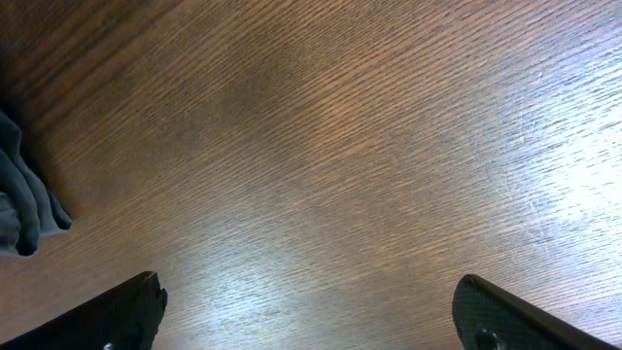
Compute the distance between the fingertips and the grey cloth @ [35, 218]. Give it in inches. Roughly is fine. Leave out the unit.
9
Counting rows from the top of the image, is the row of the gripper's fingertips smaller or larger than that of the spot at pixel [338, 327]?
smaller
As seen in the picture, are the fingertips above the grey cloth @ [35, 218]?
no
